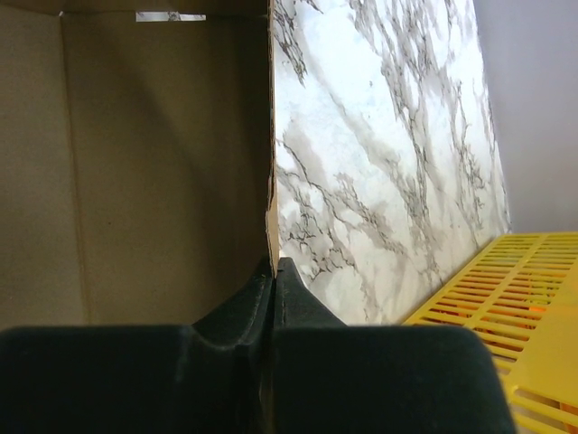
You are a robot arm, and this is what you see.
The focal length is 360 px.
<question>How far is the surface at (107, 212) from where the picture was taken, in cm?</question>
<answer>approx. 15.8cm</answer>
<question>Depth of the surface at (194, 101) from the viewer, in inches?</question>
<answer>approx. 6.5in</answer>
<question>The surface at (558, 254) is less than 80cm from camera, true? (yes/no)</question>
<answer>yes</answer>
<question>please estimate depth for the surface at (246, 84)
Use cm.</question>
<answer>approx. 17.3cm</answer>
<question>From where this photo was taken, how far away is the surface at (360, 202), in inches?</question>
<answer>approx. 11.7in</answer>
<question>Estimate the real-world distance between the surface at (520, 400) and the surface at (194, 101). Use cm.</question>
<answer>approx. 25.2cm</answer>
